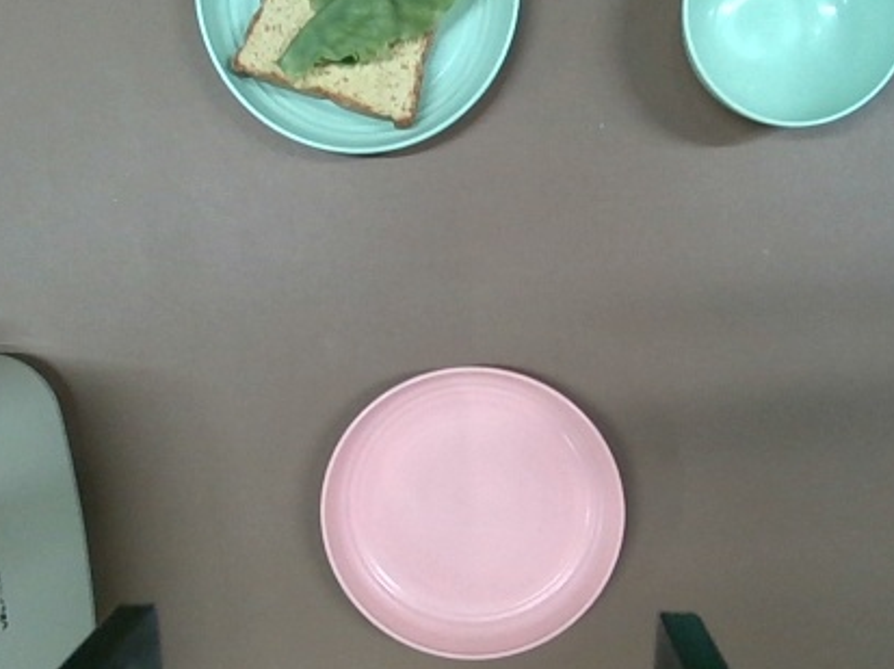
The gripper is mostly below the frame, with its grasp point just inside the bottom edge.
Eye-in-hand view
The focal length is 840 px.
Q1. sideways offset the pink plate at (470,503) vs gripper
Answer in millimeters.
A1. 16 right

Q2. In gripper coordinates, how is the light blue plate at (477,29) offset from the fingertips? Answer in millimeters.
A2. 20 right; 225 up; 382 forward

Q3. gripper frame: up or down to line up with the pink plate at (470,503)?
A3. down

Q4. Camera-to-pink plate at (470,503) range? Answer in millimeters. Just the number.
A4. 569

